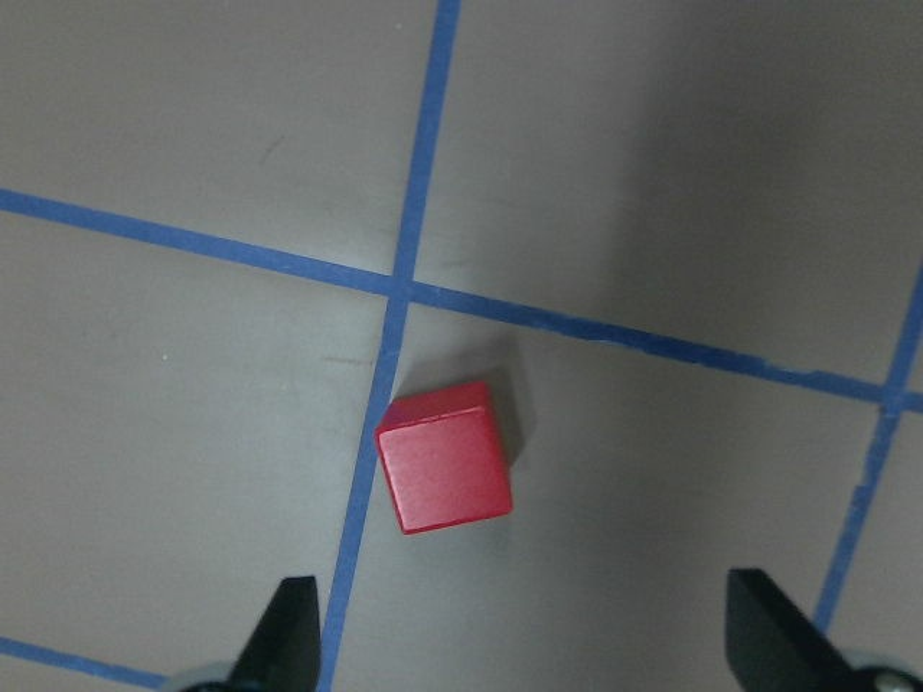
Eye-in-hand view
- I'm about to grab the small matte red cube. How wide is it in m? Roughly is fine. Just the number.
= 0.05
